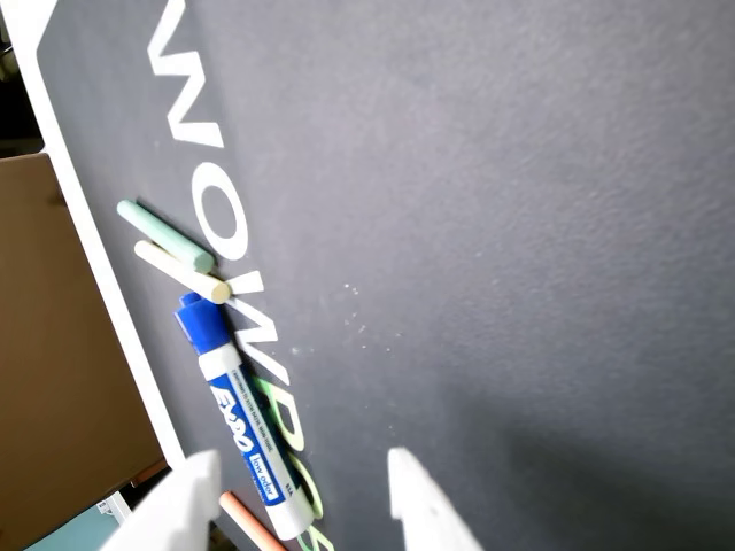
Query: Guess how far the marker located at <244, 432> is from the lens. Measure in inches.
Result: 7 inches.
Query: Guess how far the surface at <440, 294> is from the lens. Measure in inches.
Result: 4 inches.
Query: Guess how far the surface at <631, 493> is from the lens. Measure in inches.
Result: 3 inches.
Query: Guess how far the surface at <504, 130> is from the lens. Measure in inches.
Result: 3 inches.
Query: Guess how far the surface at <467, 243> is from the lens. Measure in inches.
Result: 3 inches.
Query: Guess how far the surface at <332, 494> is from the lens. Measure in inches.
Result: 7 inches.
